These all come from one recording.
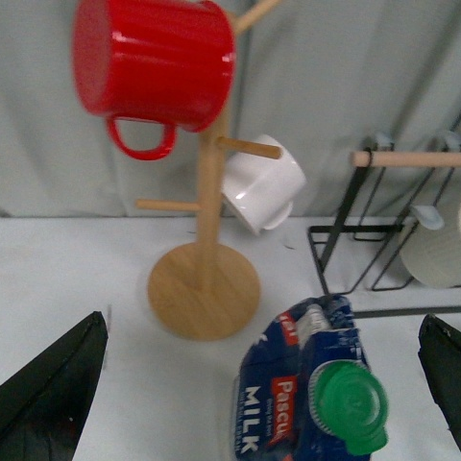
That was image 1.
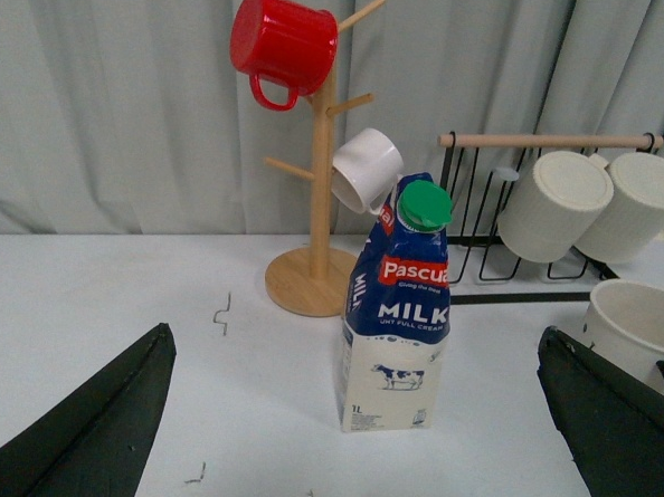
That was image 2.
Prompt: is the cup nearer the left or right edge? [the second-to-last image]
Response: left

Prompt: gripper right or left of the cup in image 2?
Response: left

